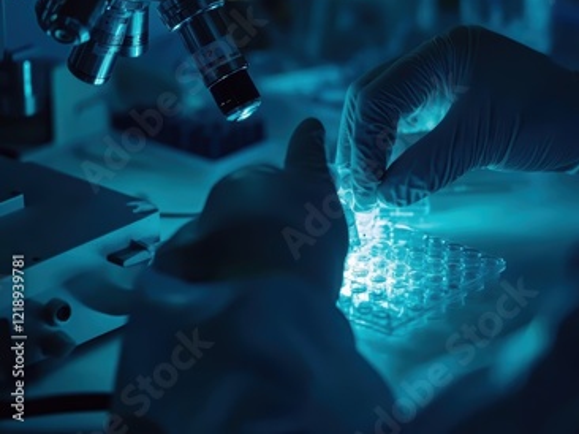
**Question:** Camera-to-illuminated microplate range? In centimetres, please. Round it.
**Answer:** 88 centimeters

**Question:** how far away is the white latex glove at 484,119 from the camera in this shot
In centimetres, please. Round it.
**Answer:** 89 centimeters

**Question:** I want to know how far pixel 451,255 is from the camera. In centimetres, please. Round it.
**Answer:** 90 centimeters

